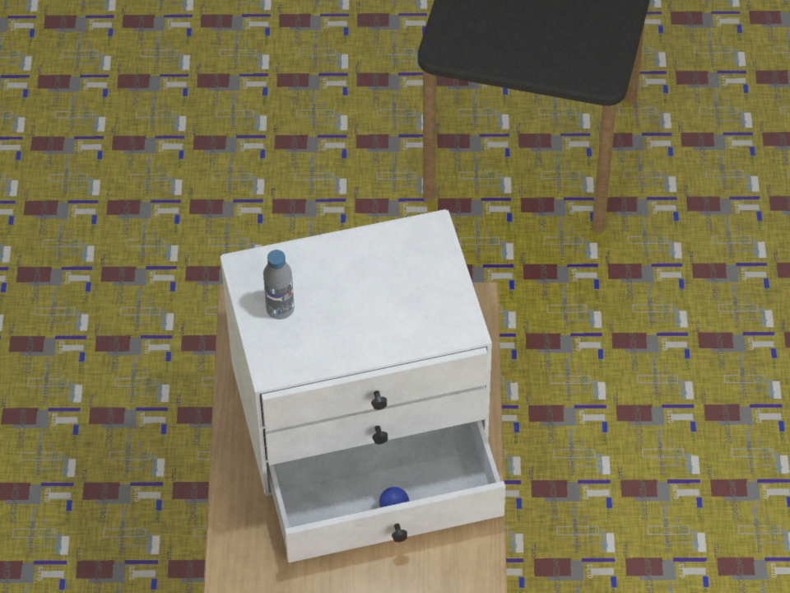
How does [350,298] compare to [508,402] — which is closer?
[350,298]

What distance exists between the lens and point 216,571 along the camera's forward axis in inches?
171.15

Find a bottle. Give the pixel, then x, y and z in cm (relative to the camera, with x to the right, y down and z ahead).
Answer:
[278,286], at (-19.2, -1.7, 417.8)

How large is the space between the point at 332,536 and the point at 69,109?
5.847 ft

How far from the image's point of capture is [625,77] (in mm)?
5193

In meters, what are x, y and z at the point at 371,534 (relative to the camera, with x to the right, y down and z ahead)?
(-0.040, 0.408, 4.340)

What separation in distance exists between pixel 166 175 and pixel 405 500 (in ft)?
4.97

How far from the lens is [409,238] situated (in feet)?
14.28

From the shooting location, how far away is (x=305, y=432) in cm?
428.3

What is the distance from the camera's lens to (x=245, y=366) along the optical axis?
4266 mm

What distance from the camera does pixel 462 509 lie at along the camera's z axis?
434.6 cm

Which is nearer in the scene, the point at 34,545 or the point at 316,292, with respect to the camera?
the point at 316,292

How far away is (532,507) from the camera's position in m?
5.13

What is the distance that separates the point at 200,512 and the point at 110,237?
0.74m

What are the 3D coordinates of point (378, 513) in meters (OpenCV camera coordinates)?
(-0.029, 0.367, 4.291)

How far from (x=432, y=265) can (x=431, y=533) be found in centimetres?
46.8

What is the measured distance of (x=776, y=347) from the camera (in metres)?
5.35

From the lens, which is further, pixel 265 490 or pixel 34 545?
pixel 34 545
